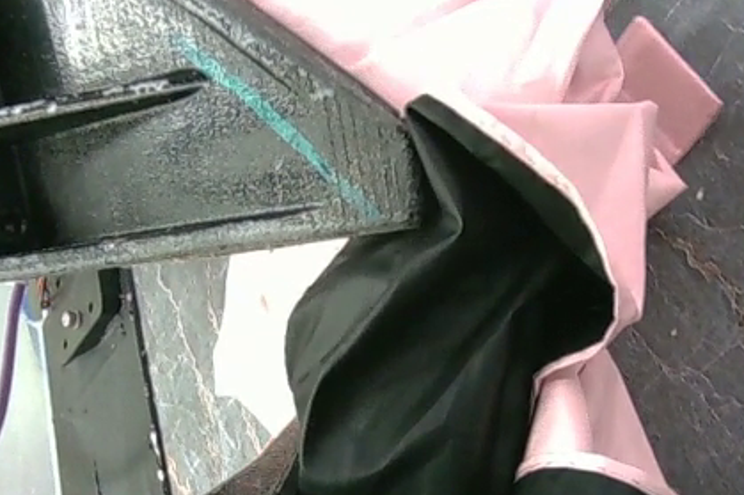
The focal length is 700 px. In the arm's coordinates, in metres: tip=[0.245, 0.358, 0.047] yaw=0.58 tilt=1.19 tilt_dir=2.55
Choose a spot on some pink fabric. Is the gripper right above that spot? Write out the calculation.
Pink fabric: pixel (471, 7)
Spot straight below the gripper: (512, 421)
Gap right in the picture ~ 0.046 m (measured parallel to the ground, though from here the point appears left of the landing spot)
Gap up in the picture ~ 0.058 m
Picture right, in the arm's axes = (cos(yaw), sin(yaw)) = (cos(0.58), sin(0.58)) = (0.836, 0.548)
Picture up, in the arm's axes = (-sin(yaw), cos(yaw)) = (-0.548, 0.836)
Move = gap right * picture right + gap up * picture up = 0.046 * (0.836, 0.548) + 0.058 * (-0.548, 0.836) = (0.007, 0.074) m
New position = tip + move = (0.245, 0.358) + (0.007, 0.074) = (0.252, 0.432) m
Length of the move = sqrt(0.007**2 + 0.074**2) = 0.074 m
Lined up (within 0.02 m)? 0.074 >= 0.02, so no
